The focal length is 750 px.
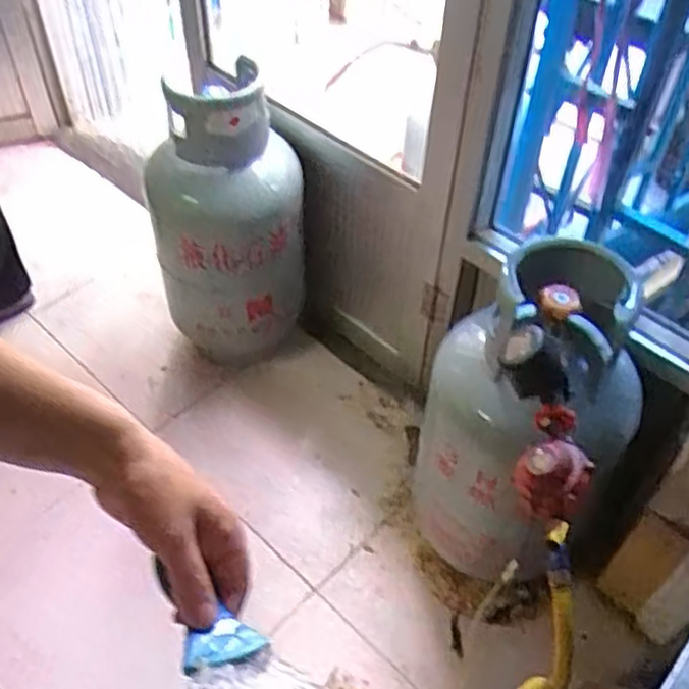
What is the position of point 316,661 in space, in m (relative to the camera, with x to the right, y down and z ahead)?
(-0.051, 0.575, 1.352)

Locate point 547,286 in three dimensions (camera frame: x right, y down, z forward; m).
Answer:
(0.291, -0.082, 1.072)

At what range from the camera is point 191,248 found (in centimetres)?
157.6

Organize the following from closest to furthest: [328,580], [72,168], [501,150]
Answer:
[501,150]
[328,580]
[72,168]

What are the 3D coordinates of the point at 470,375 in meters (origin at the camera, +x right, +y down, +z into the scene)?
(0.199, 0.049, 1.182)

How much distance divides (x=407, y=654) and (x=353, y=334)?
79.3 centimetres

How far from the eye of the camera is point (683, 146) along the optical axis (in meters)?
1.593

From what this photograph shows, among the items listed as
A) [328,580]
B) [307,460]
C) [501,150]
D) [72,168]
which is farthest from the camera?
[72,168]

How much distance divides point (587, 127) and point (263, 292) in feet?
2.507

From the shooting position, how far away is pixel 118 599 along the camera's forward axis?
1.337 meters

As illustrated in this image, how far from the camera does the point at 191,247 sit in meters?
1.576

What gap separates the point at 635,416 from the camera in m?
1.121

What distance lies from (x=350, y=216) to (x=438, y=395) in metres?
0.654

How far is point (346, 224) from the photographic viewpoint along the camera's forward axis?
1.735m

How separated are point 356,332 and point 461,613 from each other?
0.736 metres

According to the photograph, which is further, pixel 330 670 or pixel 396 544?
pixel 396 544

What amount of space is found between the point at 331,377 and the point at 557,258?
0.775 m

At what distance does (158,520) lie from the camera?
426mm

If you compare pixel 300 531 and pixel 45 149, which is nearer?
pixel 300 531

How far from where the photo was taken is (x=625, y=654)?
53.80 inches

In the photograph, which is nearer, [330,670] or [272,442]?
[330,670]

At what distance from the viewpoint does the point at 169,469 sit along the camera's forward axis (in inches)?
17.46

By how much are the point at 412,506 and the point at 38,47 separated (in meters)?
2.119
